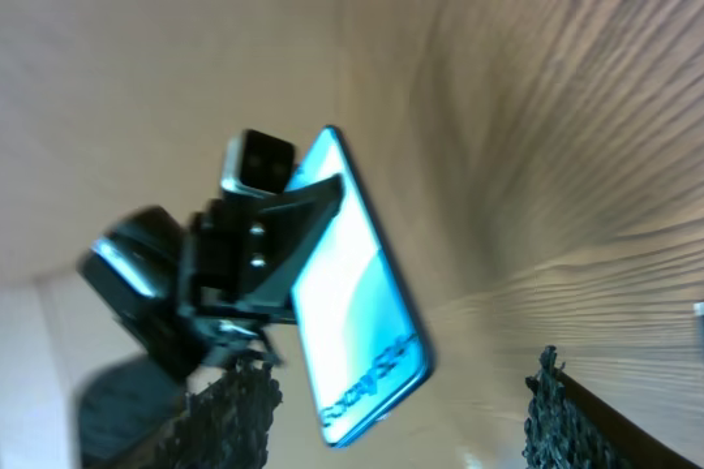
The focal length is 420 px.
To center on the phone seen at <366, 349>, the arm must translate left.
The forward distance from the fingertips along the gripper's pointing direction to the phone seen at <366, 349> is 6.8 cm.
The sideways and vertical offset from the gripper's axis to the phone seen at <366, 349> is 1.6 cm left and 4.6 cm down.
